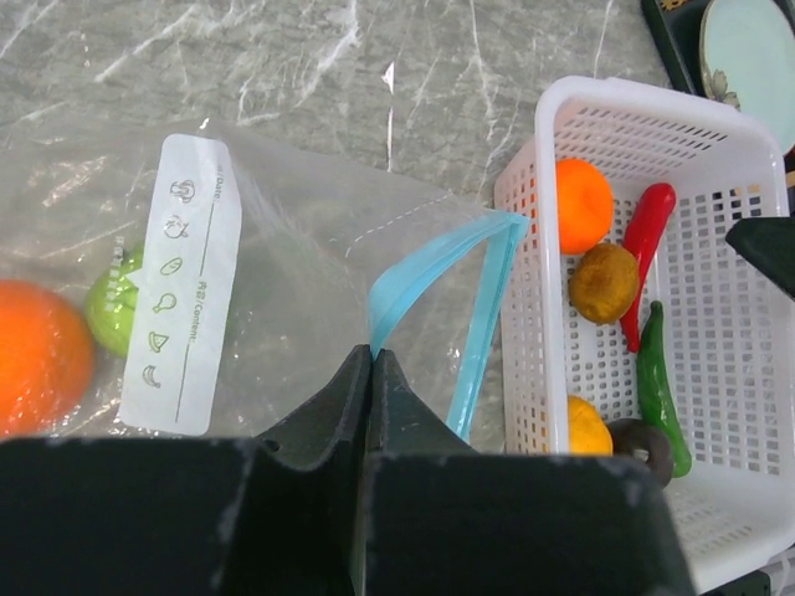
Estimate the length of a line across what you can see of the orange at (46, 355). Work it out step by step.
True size: about 7.3 cm
Edge pixels: (46, 291), (46, 426)
Size in the image = 426 - 291 = 135 px
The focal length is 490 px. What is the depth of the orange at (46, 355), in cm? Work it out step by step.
Distance = focal length * true size / size in the image = 490 * 7.3 / 135 = 26.5 cm
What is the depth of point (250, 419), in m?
0.32
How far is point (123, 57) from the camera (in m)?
0.29
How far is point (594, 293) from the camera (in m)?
0.39
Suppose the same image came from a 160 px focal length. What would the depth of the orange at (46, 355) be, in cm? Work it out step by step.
Distance = focal length * true size / size in the image = 160 * 7.3 / 135 = 8.7 cm
